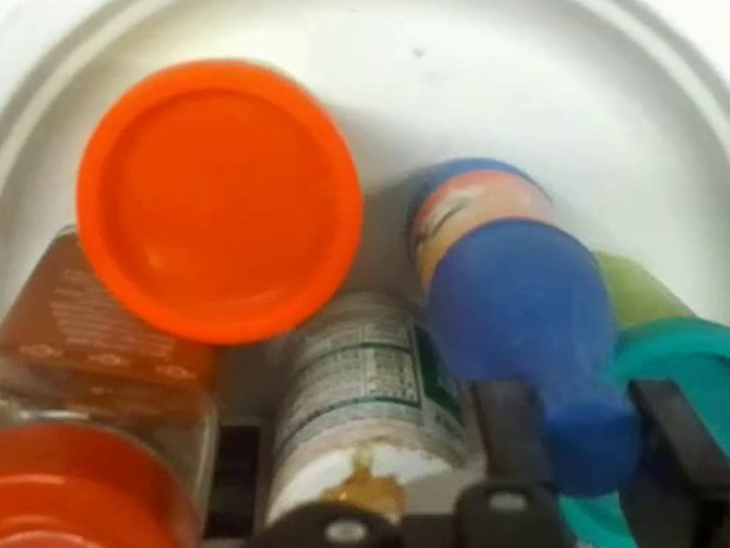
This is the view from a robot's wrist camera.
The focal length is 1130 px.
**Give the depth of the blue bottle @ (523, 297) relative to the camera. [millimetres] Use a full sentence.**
The blue bottle @ (523, 297) appears at a camera distance of 184 mm.

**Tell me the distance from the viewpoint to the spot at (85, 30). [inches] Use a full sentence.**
Along the camera's viewing axis, the spot at (85, 30) is 9.0 in out.

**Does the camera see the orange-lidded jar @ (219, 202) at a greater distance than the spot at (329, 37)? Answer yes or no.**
No.

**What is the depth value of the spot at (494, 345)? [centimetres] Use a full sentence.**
The depth of the spot at (494, 345) is 17.9 cm.

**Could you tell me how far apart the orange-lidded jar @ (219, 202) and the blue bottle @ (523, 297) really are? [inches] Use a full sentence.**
The straight-line distance between the orange-lidded jar @ (219, 202) and the blue bottle @ (523, 297) is 2.2 in.

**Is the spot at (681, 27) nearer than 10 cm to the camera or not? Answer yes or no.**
No.

